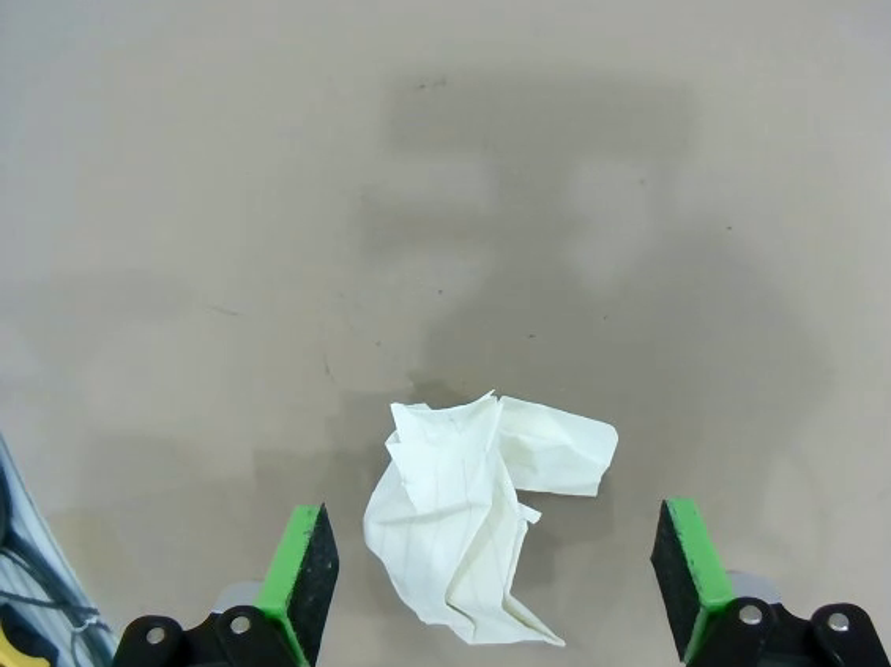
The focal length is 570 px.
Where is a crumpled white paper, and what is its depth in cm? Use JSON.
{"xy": [481, 506], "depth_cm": 12.9}
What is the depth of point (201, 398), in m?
0.16
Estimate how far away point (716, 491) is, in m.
0.16
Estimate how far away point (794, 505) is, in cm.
16.1
